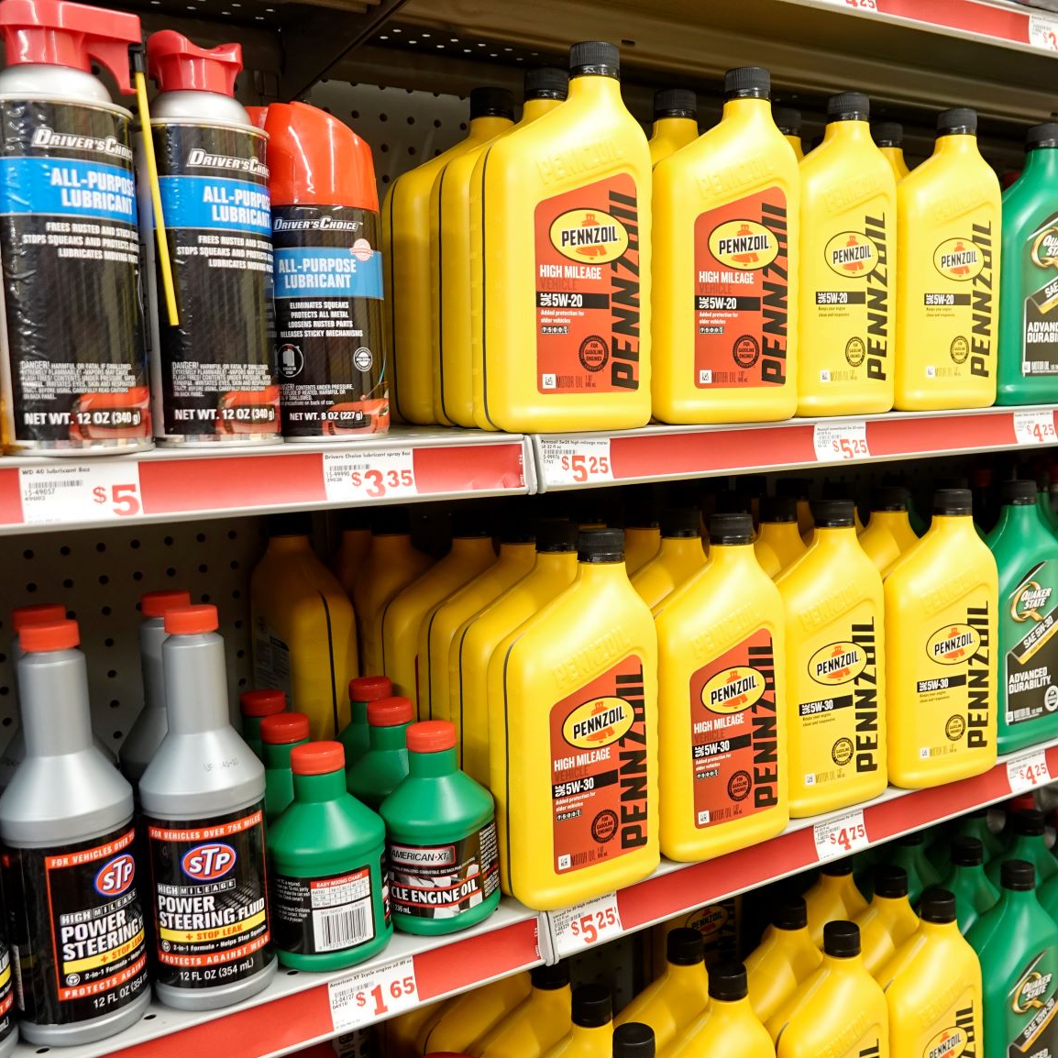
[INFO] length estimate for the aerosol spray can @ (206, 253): 0.21 m
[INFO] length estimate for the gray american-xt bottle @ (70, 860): 0.21 m
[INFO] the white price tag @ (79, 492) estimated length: 0.06 m
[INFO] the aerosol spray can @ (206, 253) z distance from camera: 0.69 m
